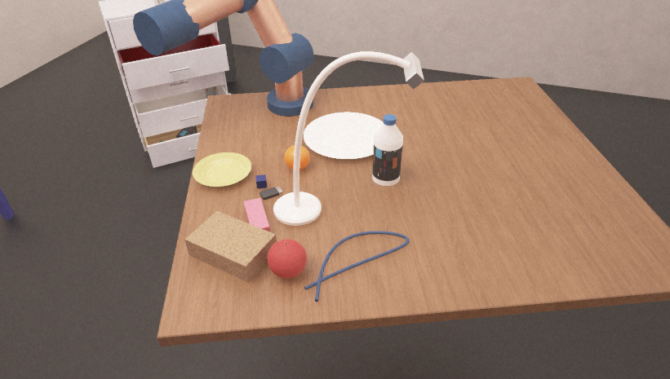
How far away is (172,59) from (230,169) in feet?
4.948

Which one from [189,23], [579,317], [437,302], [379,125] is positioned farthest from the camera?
[579,317]

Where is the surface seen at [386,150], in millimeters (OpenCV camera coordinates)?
(120, -91, 1159)

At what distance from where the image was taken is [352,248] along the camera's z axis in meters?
1.056

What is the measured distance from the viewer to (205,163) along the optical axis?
4.231 ft

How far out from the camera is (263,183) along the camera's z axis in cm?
121.4

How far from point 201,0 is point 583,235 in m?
1.076

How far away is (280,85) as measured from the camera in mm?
1469

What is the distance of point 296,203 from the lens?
113.0 cm

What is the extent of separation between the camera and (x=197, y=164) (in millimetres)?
1281

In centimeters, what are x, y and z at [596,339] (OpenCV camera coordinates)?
(100.0, 57.5, 190.4)

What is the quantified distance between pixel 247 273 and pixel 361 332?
42.59 inches

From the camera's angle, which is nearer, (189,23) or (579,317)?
(189,23)

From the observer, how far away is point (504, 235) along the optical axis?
42.64 inches

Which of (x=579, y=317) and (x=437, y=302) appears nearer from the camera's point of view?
(x=437, y=302)

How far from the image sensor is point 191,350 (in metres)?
1.889

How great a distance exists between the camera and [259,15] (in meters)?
1.373

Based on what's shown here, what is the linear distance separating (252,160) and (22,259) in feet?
5.243

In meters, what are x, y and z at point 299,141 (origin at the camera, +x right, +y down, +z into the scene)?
(-0.074, -0.099, 1.026)

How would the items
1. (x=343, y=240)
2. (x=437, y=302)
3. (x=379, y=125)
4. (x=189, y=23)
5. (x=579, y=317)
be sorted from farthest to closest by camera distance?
(x=579, y=317), (x=379, y=125), (x=189, y=23), (x=343, y=240), (x=437, y=302)

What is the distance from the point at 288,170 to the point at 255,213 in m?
0.202

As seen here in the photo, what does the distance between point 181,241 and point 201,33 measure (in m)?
1.929
